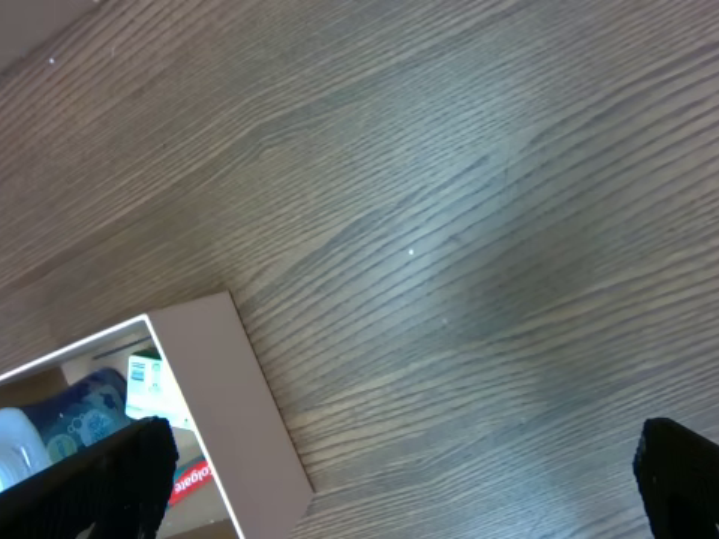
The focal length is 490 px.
the bottle located at (32,434) lateral position vs fingertips	10.0 inches to the left.
remaining end effector advance to the bottle located at (32,434)	7.1 inches.
